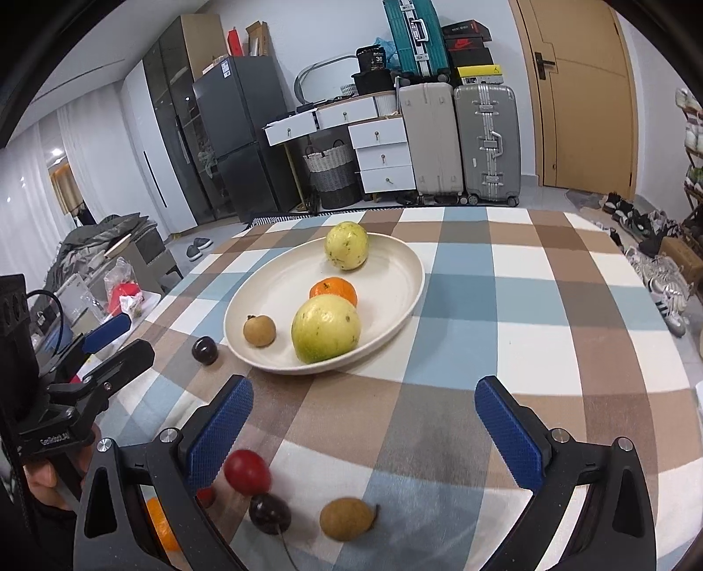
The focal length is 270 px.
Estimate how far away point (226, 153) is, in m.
2.02
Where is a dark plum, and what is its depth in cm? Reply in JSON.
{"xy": [204, 351], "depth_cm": 24.9}
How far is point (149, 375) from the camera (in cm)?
26.2
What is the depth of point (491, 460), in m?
0.13
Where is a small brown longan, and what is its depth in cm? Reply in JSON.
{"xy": [259, 330], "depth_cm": 24.3}
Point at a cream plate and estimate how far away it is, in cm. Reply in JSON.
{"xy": [395, 263], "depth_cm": 30.7}
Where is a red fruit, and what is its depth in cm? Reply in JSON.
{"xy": [246, 472], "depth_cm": 13.4}
